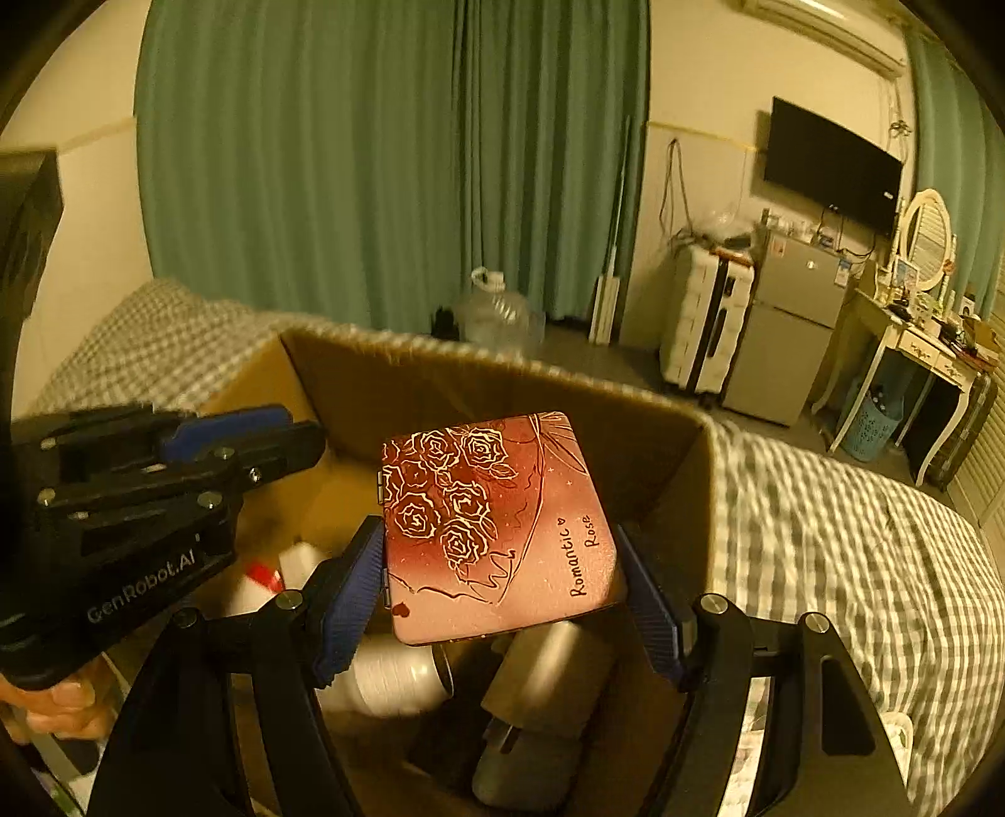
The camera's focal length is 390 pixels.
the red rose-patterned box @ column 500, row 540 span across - 7 centimeters
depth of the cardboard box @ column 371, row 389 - 19 centimeters
